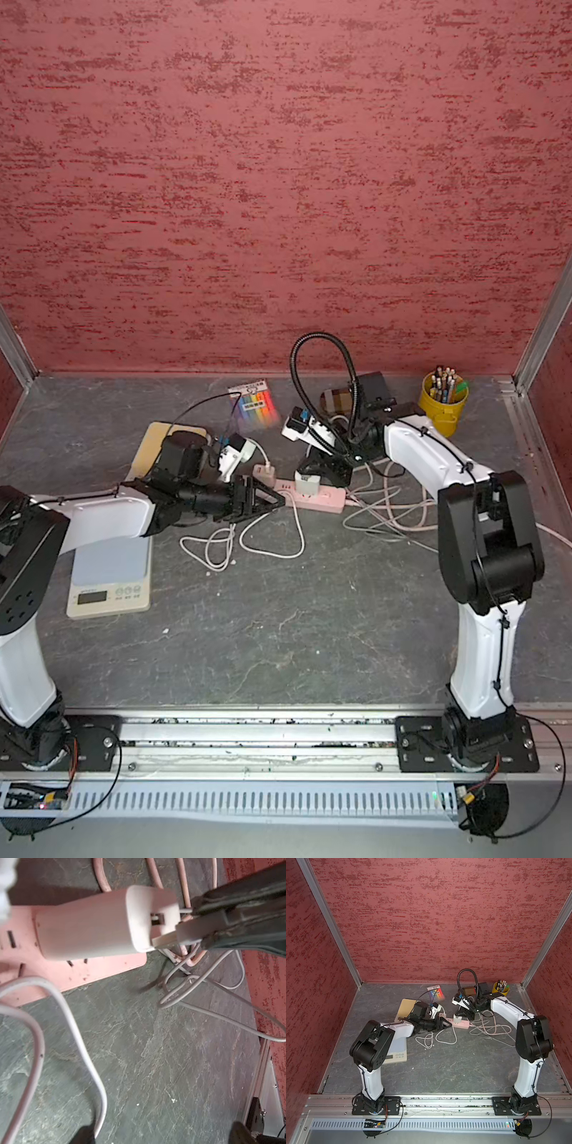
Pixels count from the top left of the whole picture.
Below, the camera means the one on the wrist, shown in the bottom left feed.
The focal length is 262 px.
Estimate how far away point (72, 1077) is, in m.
0.18
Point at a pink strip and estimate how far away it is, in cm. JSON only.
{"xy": [81, 971], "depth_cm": 15.6}
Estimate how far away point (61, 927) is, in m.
0.12
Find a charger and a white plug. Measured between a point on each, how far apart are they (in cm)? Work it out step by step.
Charger: at (98, 929), depth ≈ 11.1 cm
White plug: at (165, 941), depth ≈ 11.2 cm
Difference in the image plane ≈ 2.9 cm
Depth difference = 11.2 − 11.1 = 0.1 cm
Distance = √(difference in the image plane² + depth difference²) = √(2.9² + 0.1²) = 2.9 cm
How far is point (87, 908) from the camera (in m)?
0.11
